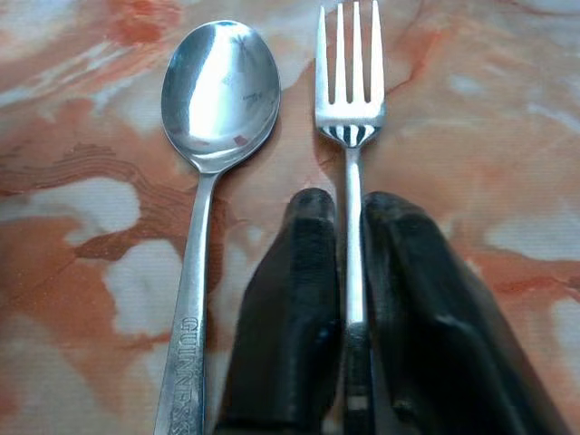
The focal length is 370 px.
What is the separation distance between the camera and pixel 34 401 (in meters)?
0.084

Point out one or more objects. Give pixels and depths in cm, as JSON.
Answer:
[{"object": "spoon", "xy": [211, 127], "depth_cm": 12.9}, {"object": "fork", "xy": [350, 113], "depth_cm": 12.5}]

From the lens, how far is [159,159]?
12.4 cm

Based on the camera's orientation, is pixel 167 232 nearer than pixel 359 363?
No

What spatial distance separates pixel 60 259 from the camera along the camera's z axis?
0.340ft

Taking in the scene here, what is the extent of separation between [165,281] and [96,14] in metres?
0.153

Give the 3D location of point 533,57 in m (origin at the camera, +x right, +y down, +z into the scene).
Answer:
(0.097, -0.061, 0.140)

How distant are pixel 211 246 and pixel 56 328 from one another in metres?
0.045

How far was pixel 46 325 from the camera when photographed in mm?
93

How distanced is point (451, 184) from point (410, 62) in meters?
0.056

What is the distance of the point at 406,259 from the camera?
0.067m

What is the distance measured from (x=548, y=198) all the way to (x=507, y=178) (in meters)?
0.012

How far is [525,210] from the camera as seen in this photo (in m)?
0.101

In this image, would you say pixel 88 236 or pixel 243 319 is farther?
pixel 88 236

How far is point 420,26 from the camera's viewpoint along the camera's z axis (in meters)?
0.148

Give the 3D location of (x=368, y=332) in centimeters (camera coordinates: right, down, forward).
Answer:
(1.8, 2.7, 8.1)

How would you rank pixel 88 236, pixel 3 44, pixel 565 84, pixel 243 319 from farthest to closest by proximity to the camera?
pixel 3 44, pixel 565 84, pixel 88 236, pixel 243 319

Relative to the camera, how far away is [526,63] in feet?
0.453
